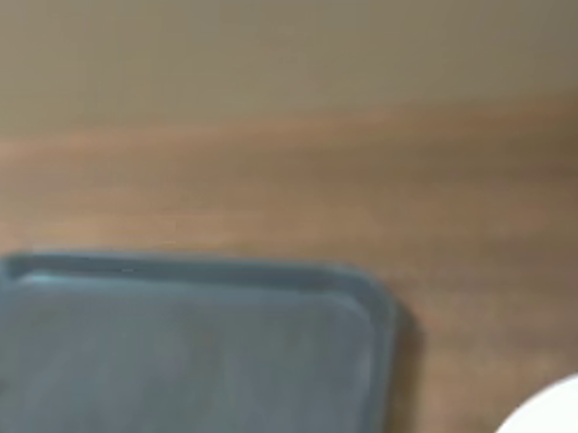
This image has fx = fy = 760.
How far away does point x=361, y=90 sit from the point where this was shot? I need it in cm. Depth: 65.4cm.
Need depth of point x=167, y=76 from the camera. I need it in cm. It's roughly 65.9cm from the lens.
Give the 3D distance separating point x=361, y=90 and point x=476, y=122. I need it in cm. roughly 10.0cm
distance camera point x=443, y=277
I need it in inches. 18.8in or so.
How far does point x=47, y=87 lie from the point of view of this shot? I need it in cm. I'd estimate 67.4cm.
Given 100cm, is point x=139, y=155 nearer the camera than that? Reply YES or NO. YES.
